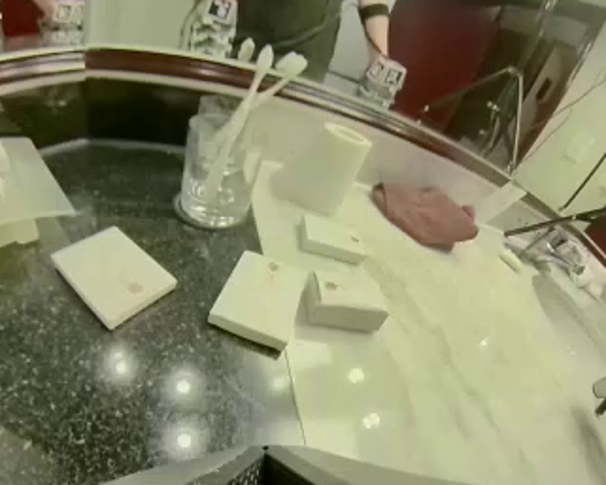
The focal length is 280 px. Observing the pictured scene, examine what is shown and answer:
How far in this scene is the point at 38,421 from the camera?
9.6 centimetres

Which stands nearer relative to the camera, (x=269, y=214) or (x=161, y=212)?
(x=161, y=212)

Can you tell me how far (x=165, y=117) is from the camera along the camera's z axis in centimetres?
37.3

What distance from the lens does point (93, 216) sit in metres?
0.239

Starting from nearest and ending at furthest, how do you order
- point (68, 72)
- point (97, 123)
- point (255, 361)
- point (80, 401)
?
point (80, 401), point (255, 361), point (68, 72), point (97, 123)

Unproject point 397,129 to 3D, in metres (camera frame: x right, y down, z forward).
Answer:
(0.161, -0.194, 0.481)

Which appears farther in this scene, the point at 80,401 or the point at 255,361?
the point at 255,361

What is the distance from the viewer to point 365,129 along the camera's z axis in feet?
1.530

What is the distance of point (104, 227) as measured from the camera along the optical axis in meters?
0.233

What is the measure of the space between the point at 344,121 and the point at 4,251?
46.3cm

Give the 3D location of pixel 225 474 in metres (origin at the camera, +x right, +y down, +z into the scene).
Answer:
(-0.023, 0.072, 0.068)

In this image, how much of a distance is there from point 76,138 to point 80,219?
0.198 metres

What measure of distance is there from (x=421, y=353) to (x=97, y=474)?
279 mm

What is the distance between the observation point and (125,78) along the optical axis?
1.050ft

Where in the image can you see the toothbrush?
(257, 99)

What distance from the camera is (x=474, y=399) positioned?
9.35 inches

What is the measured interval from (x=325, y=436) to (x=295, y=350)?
0.224ft

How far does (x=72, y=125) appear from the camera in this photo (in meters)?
0.319

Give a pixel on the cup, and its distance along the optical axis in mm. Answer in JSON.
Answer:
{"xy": [216, 183], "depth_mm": 263}
